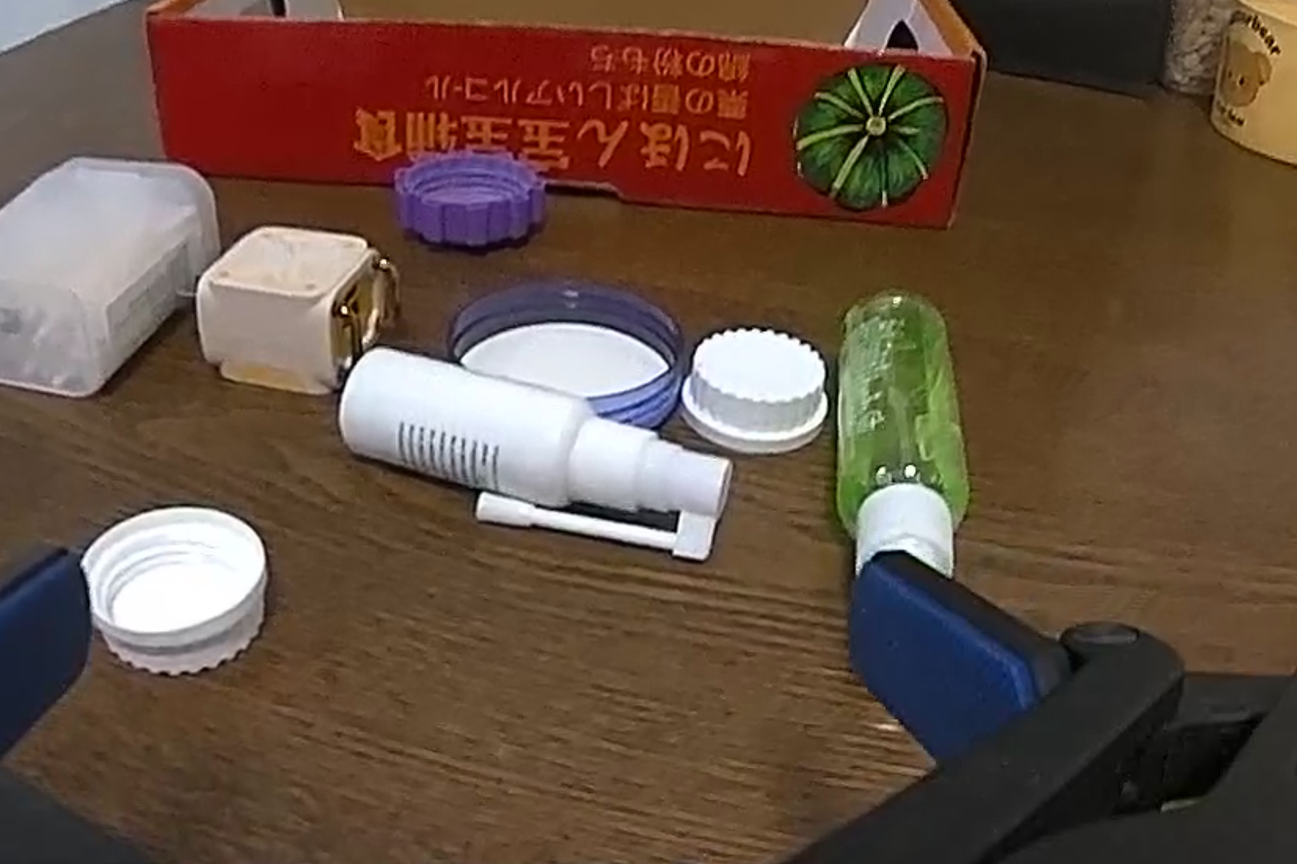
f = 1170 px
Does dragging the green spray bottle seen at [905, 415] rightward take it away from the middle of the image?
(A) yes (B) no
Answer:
A
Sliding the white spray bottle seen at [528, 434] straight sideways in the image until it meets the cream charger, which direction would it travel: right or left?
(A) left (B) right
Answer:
A
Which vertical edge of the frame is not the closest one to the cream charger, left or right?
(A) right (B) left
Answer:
A
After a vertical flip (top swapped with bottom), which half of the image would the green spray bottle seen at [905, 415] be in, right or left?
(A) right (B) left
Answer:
A
